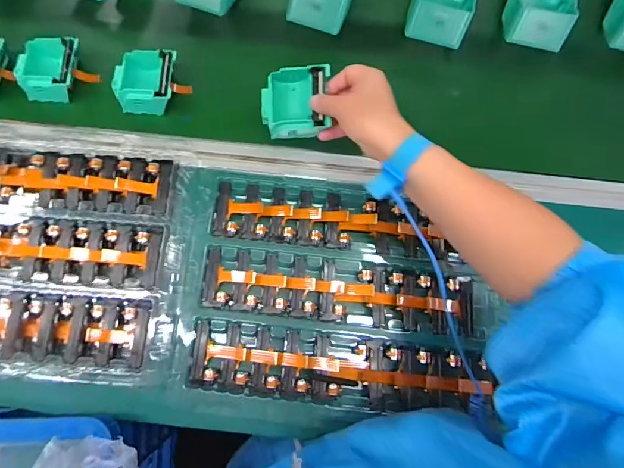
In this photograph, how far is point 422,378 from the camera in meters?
0.409

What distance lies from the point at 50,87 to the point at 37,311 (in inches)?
11.39

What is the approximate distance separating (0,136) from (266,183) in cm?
32.6

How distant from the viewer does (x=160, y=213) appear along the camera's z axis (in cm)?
41.1

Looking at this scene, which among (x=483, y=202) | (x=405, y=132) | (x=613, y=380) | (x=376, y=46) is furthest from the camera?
(x=376, y=46)

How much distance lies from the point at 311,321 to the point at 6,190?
379 millimetres

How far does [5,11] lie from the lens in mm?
529

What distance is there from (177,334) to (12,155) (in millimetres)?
291

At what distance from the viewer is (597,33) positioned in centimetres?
62.5

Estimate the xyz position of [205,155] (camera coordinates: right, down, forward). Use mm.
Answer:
(-134, -98, 457)

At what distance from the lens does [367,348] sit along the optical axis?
417 millimetres

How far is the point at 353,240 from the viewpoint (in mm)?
447

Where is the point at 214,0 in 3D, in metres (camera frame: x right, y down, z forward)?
(-0.138, -0.329, 0.515)

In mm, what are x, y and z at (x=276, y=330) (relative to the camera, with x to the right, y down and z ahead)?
(-40, 107, 410)

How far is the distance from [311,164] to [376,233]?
12.2 cm

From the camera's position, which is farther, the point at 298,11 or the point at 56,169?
the point at 298,11

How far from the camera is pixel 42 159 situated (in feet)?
1.332

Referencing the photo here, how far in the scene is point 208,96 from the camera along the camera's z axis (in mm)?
517

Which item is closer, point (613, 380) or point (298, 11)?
point (613, 380)

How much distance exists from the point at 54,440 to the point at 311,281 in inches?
11.47

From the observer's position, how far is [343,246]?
44.2 centimetres

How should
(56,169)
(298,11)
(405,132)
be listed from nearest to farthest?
1. (405,132)
2. (56,169)
3. (298,11)

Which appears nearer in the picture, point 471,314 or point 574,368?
point 574,368
